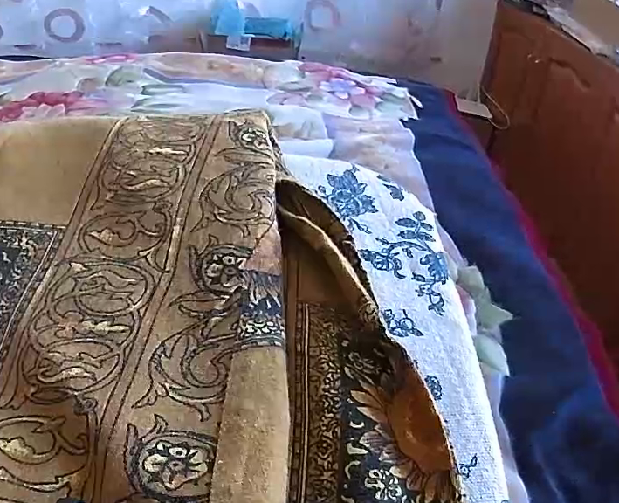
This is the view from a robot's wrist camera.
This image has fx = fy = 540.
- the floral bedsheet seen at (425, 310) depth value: 0.191 m
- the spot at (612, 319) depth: 1.143 m
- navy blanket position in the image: (565, 415)
